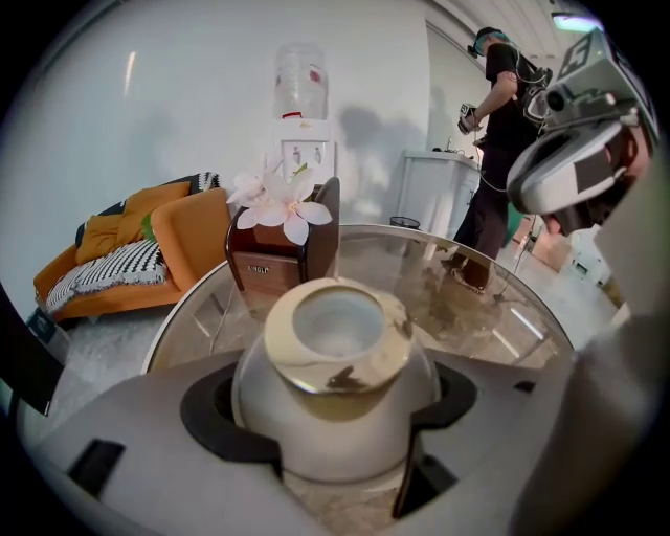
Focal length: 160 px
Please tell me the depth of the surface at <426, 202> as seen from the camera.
Looks like 110.7 cm.

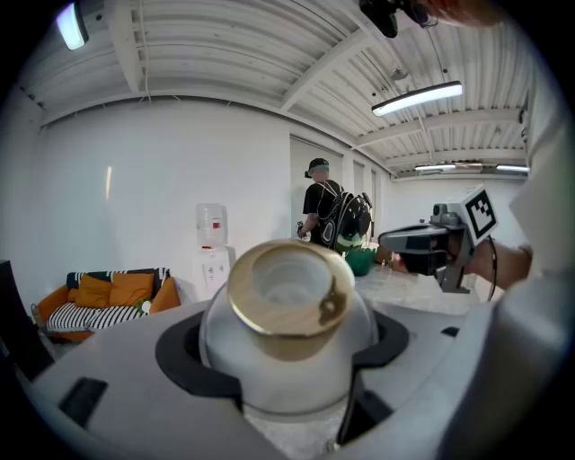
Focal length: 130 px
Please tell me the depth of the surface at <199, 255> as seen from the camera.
Looks like 119.3 cm.

